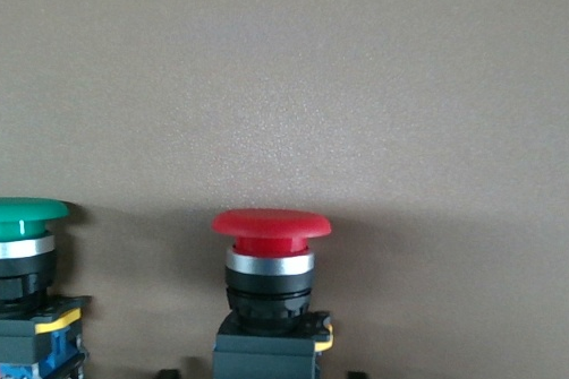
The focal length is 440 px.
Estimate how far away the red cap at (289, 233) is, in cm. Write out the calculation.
Actual size ~ 3.5 cm
Endpoints: (222, 233), (329, 233)
Size in pixels = 329 - 222 = 107 px
Distance = focal length * actual size / size in pixels = 440 * 3.5 / 107 = 14.4 cm
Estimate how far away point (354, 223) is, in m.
0.162
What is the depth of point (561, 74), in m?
0.153
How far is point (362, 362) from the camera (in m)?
0.166
